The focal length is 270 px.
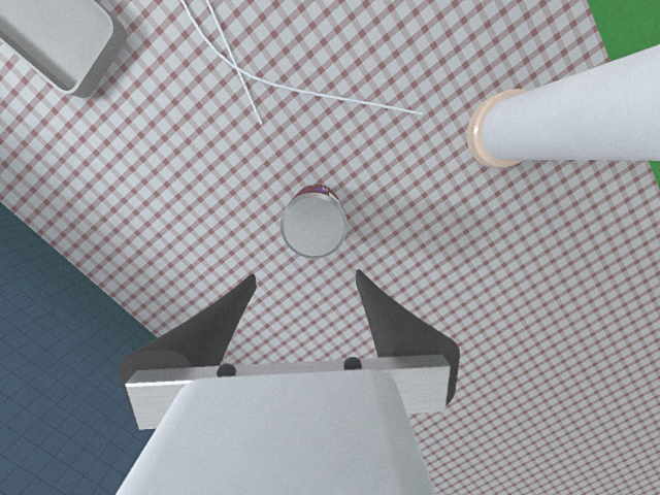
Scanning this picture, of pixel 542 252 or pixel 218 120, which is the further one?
pixel 542 252

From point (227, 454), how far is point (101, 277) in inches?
18.68

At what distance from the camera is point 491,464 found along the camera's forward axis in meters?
0.536

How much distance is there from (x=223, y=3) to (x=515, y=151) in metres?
0.366

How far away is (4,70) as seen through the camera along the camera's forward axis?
0.319m

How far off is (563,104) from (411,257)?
23.5 cm

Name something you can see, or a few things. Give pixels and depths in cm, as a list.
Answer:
- tray [63, 40]: 30.9 cm
- can [314, 222]: 25.8 cm

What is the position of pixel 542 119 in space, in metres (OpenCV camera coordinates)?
(0.188, -0.113, 0.238)

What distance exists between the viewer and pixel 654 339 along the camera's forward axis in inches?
18.01

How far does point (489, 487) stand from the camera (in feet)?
1.823

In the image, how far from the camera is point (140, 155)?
1.150 feet

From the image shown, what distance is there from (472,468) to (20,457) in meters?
0.697

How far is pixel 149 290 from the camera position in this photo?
1.334 feet

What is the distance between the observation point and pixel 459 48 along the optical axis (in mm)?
324

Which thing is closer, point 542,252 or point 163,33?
point 163,33

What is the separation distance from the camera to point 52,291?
0.399 meters

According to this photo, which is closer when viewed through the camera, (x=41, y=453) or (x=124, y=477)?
(x=41, y=453)

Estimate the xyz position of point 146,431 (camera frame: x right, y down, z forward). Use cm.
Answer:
(-26.4, 26.6, 38.9)
